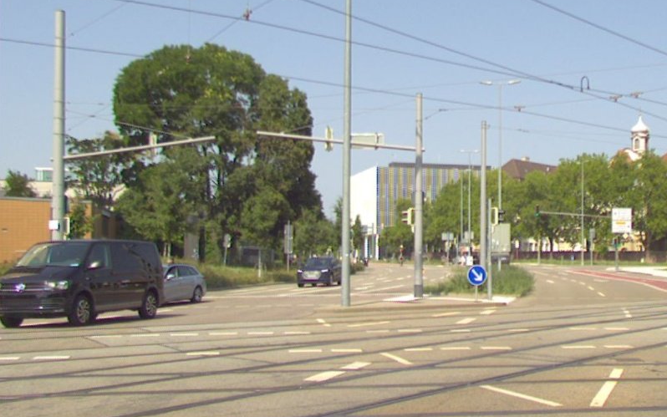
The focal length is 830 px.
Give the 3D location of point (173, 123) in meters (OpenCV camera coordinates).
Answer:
(-14.49, -7.55, 78.94)

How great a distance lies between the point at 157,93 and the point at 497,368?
73.8 m

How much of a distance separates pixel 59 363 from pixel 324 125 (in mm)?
20411

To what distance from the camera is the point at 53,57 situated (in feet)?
109

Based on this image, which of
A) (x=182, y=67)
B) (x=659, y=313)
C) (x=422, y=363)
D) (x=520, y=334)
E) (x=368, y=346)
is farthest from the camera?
(x=182, y=67)

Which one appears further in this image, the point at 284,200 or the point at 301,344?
the point at 284,200

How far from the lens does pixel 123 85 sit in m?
76.8

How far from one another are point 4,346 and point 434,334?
7292 mm

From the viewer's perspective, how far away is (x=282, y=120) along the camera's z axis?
71.0 m

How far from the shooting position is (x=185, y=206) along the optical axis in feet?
132

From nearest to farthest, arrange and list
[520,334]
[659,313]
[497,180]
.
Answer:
[520,334]
[659,313]
[497,180]

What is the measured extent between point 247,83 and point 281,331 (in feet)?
205

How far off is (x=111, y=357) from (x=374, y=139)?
19.8 meters

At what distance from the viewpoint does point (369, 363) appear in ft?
37.2

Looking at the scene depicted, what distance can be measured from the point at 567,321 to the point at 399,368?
8775 mm

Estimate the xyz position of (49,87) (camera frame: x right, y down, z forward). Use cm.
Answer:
(-1059, -441, 3286)

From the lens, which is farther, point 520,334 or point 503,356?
point 520,334

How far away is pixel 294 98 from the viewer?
239 feet

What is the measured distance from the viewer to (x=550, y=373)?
10.0 metres

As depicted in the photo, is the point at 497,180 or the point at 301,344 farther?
the point at 497,180

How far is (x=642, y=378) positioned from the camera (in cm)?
944

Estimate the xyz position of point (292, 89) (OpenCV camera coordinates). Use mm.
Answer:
(-3304, -9938, 73329)

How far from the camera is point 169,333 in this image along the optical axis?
16.4 metres
